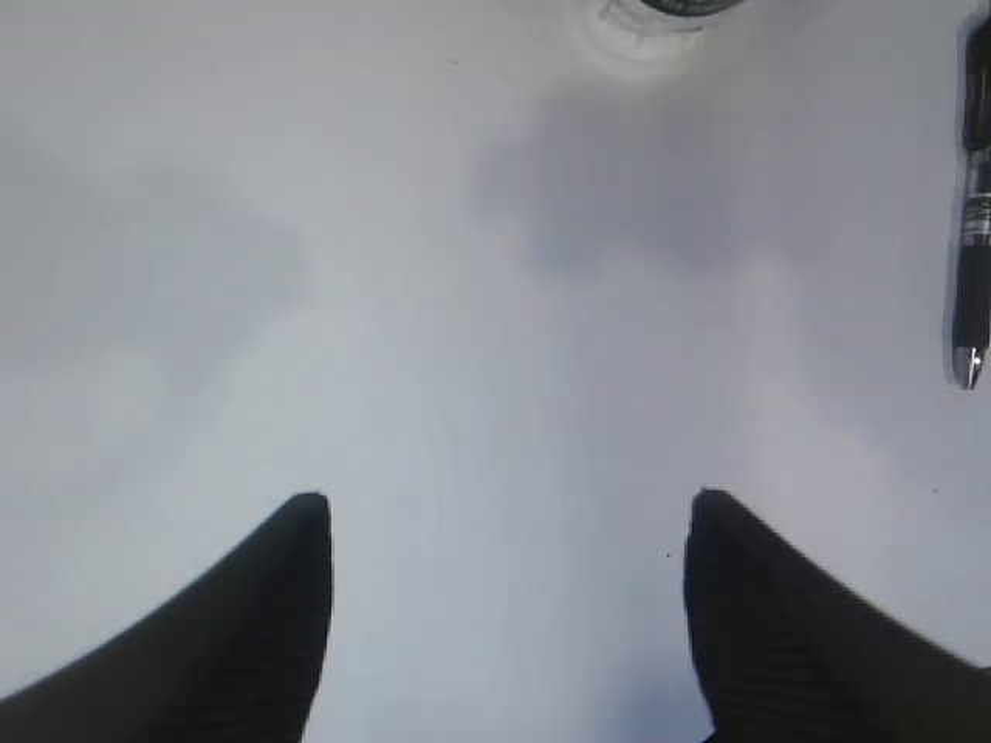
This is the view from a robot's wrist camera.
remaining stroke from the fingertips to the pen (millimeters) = 176
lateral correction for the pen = right
